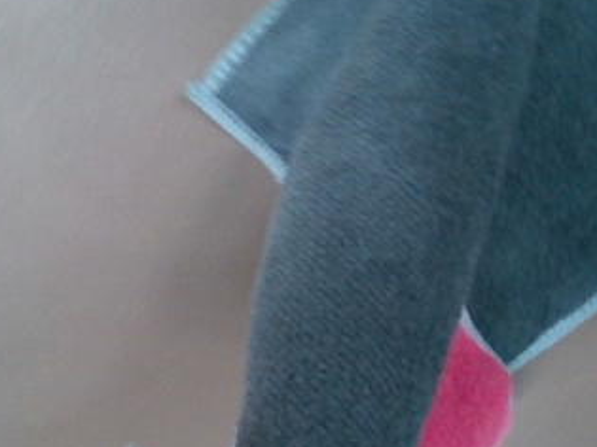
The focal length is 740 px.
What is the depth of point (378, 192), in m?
0.157
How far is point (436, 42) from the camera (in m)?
0.166
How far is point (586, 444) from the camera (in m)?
0.284
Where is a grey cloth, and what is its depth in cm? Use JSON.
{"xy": [499, 125], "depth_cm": 16.5}
